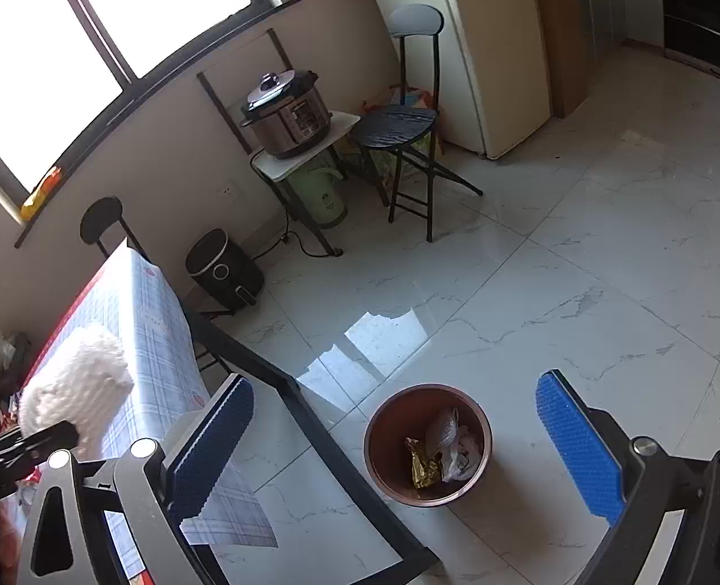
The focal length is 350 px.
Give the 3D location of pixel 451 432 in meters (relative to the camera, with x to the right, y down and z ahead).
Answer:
(0.200, 0.319, 0.727)

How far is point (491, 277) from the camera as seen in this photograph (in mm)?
1074

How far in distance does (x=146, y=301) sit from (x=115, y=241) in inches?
39.43

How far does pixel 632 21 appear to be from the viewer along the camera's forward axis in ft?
4.46

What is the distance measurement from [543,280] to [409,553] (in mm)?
870

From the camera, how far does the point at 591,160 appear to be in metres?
1.15

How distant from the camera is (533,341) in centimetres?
90.3

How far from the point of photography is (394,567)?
1.673 ft

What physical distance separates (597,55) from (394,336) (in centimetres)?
226.6

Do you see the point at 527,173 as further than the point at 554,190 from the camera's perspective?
Yes

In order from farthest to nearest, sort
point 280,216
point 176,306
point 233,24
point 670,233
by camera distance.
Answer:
point 280,216, point 233,24, point 670,233, point 176,306

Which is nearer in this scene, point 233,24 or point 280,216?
point 233,24

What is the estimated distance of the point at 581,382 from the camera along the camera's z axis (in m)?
0.78

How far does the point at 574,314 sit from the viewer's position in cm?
88.6

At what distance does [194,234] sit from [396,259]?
0.91 metres

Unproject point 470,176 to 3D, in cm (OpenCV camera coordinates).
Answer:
(46.3, -49.0, 136.7)

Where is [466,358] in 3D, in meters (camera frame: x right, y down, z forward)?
(0.302, 0.191, 0.963)

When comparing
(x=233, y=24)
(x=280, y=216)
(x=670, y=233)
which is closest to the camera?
(x=670, y=233)

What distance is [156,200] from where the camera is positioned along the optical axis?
124.6 cm

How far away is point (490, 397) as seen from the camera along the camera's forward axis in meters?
0.87

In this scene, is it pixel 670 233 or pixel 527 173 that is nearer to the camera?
pixel 670 233

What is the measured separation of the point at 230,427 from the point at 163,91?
1422 millimetres

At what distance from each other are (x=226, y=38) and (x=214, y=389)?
136.8 centimetres
